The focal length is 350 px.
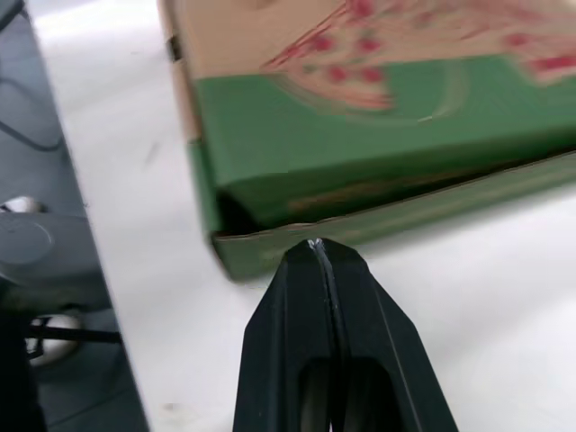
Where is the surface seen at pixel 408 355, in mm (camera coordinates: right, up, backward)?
(21, -24, -60)

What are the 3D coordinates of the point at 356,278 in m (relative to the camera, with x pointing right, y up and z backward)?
(0.014, -0.013, -0.073)

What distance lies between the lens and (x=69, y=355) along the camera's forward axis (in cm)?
80.8

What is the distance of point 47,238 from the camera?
1.112ft

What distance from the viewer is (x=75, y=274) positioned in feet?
1.155

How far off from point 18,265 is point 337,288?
35.1 cm

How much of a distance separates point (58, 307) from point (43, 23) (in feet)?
0.890

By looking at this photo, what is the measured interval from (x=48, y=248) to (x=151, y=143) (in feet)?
0.670

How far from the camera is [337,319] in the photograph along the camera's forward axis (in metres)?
0.064

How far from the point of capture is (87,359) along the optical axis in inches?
31.66

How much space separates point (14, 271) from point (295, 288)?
0.349m

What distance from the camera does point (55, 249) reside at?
1.117 feet

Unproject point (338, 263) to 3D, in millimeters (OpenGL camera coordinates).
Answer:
(11, -10, -76)

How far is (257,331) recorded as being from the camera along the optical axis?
66 millimetres

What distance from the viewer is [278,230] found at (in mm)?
112

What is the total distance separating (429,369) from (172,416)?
116 mm

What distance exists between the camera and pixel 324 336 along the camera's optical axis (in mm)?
61
